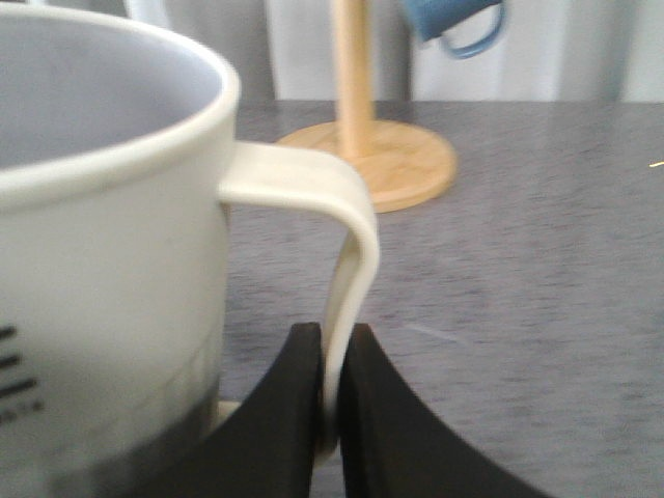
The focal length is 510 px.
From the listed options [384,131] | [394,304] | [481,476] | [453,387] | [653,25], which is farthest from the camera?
[653,25]

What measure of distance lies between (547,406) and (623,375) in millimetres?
36

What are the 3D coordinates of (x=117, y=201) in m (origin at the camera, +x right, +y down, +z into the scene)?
(-0.026, -0.004, 0.063)

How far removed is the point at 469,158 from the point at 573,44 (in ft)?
0.560

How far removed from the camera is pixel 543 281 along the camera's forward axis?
25.1 centimetres

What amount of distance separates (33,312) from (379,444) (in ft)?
0.151

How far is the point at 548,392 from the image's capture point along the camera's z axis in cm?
19.5

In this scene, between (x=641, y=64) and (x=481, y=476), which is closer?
(x=481, y=476)

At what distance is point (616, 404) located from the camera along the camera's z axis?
0.621 ft

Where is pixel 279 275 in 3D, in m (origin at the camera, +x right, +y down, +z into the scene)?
(-0.025, 0.020, 0.263)

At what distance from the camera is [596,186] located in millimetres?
331

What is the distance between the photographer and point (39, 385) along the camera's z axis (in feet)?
0.218

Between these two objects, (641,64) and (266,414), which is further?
(641,64)

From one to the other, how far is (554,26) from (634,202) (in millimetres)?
202

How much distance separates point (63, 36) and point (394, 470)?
0.101 metres

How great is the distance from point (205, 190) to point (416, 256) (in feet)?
0.682

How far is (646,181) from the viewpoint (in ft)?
1.094

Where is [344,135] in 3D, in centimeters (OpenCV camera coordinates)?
(1.1, -7.0, 35.1)

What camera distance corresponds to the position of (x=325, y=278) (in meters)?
0.259

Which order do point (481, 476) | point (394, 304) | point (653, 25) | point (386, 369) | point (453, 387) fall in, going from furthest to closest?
point (653, 25)
point (394, 304)
point (453, 387)
point (386, 369)
point (481, 476)

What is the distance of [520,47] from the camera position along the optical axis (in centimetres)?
44.7

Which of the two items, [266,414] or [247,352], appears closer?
[266,414]

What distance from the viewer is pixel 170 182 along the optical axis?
0.226 ft
